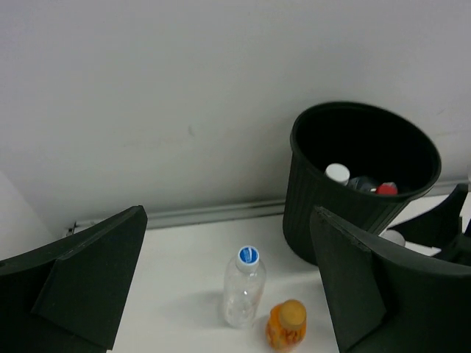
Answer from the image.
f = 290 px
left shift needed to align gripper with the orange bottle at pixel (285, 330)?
No.
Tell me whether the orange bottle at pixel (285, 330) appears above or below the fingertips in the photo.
Below.
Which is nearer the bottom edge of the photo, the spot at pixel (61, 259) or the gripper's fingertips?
The spot at pixel (61, 259).
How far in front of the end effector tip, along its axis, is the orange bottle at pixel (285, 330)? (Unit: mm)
Approximately 20mm.
